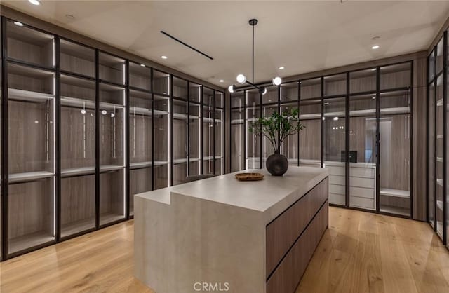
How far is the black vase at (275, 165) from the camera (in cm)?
256.6
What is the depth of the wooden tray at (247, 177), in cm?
227.9
